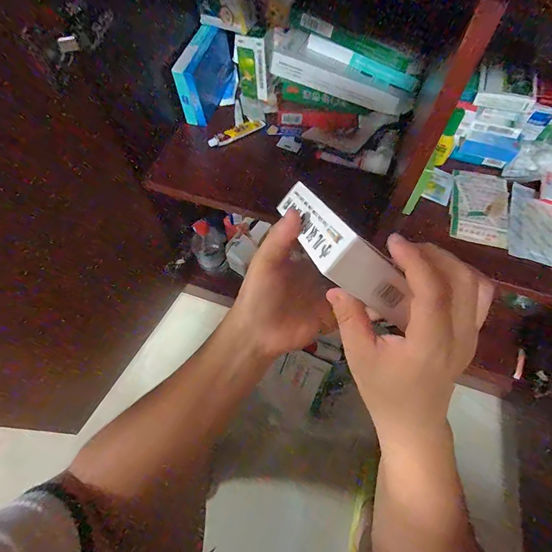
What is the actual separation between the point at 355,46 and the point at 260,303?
45.7cm

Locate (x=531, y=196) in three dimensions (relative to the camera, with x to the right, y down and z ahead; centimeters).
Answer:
(39.7, -12.3, 53.5)

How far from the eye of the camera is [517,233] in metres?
0.511

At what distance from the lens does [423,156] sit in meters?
0.520

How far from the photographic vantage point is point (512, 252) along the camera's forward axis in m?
0.498

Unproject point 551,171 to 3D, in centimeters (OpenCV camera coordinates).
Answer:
(43.1, -16.3, 53.7)

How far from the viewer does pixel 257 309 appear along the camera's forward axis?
0.901 ft

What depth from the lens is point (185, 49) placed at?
0.558 m

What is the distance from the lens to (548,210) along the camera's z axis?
52.2 centimetres

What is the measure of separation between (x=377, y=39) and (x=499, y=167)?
285 millimetres

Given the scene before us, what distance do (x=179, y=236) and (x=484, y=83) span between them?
1.949 feet

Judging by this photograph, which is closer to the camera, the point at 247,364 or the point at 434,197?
the point at 247,364

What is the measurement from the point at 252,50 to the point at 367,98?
0.701 ft

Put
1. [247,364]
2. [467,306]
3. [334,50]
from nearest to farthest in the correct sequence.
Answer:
1. [467,306]
2. [247,364]
3. [334,50]

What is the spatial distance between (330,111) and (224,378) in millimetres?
477

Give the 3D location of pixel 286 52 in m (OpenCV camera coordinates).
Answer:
(0.016, -0.340, 0.525)

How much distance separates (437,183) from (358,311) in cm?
42.4

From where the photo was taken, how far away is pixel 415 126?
0.523 meters

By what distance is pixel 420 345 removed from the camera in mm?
194

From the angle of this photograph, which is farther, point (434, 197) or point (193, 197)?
point (193, 197)

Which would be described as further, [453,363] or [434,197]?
[434,197]

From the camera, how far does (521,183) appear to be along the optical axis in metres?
0.544

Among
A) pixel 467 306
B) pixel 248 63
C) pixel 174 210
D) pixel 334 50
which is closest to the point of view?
pixel 467 306
